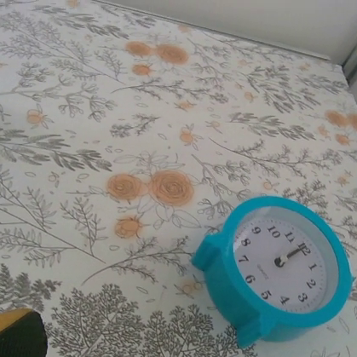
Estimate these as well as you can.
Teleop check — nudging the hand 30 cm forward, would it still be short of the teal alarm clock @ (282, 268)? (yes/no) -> no
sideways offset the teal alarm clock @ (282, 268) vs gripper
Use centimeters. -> right: 5
